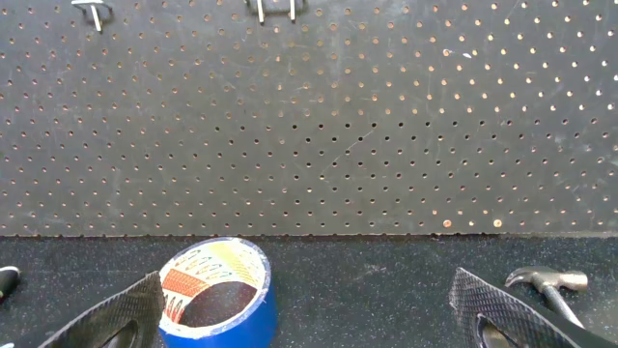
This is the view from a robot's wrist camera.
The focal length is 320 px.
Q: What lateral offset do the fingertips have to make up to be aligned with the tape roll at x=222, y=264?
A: About 7.6 cm left.
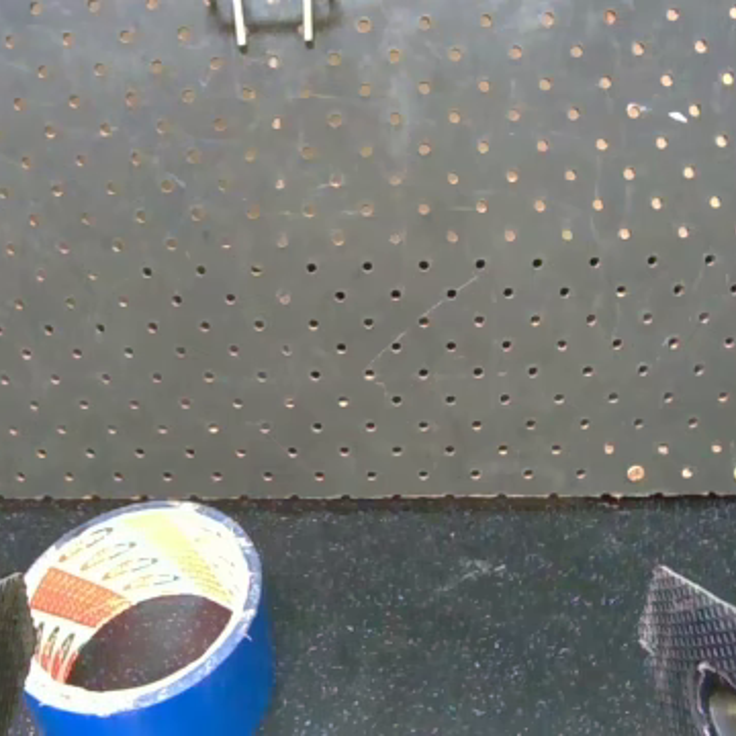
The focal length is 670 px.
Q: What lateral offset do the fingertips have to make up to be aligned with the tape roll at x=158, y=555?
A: About 7.5 cm left.
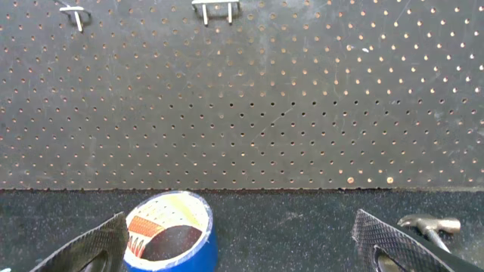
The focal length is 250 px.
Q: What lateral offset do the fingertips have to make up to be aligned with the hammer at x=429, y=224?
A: About 19.8 cm right.
